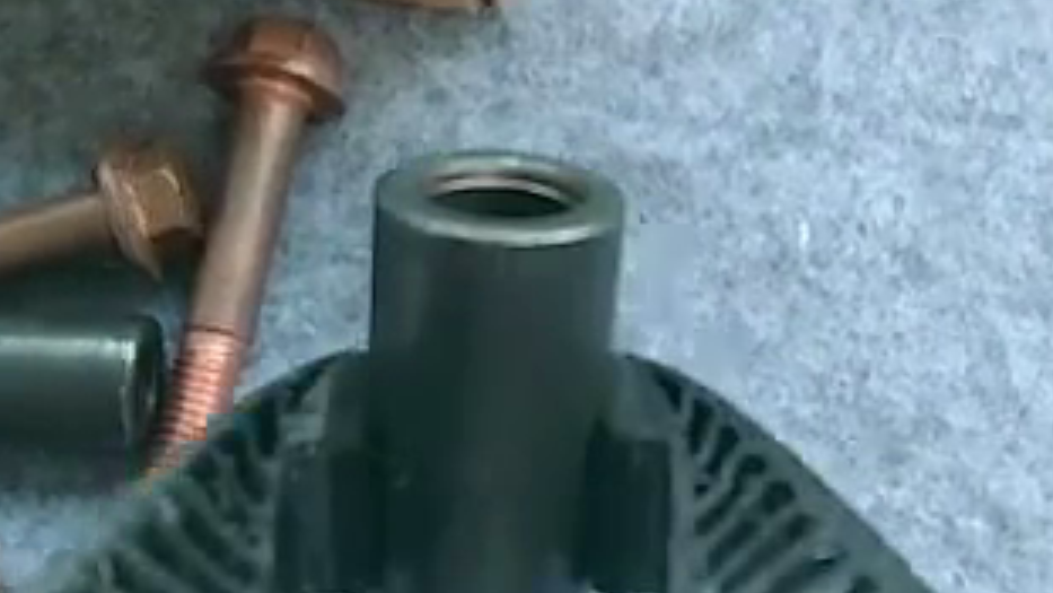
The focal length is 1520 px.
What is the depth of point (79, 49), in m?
0.236
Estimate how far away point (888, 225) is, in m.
0.221
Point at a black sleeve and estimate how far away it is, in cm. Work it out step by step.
Pixel: (479, 387)
Edges: (371, 403), (605, 413)
Apparent size = sqrt((605 - 371)^2 + (413 - 403)^2) = 234 px
True size ≈ 1.8 cm
Depth = focal length * true size / apparent size = 1520 * 1.8 / 234 = 11.7 cm
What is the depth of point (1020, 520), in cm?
20.5
